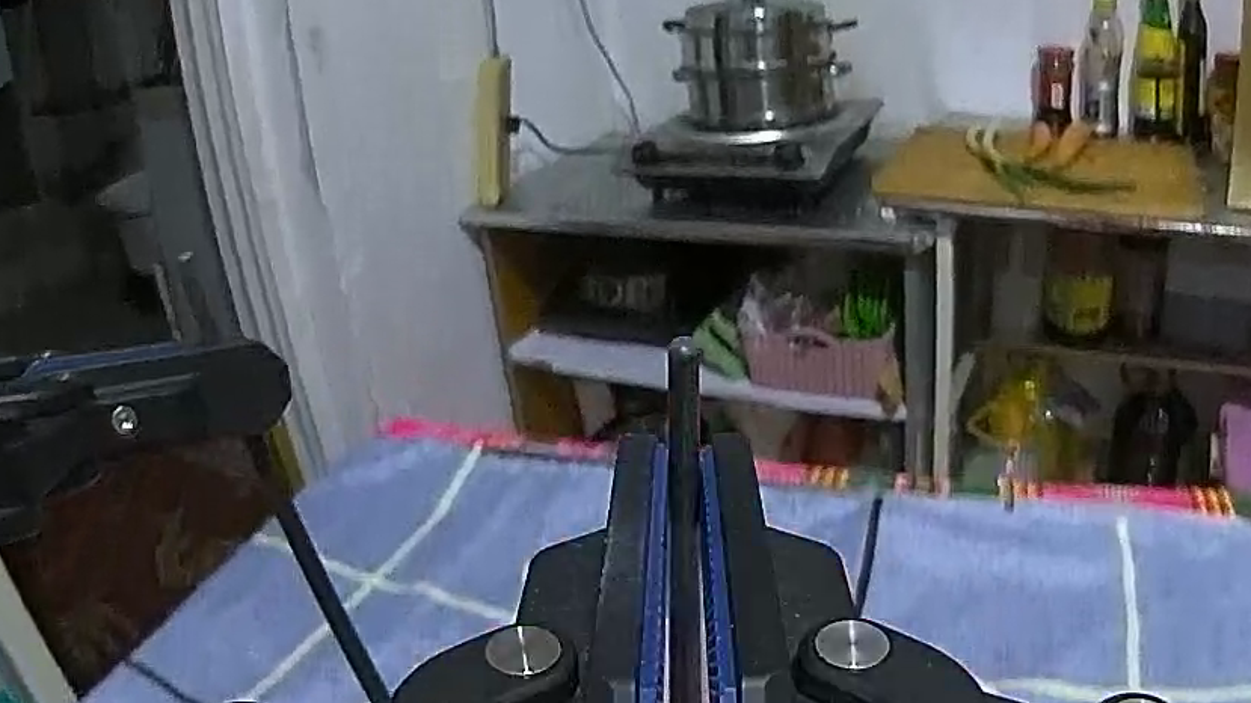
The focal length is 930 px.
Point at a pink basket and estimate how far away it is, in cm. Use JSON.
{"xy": [817, 365], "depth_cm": 131.5}
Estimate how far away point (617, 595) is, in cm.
8.6
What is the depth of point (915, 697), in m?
0.07
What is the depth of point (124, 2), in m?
2.65
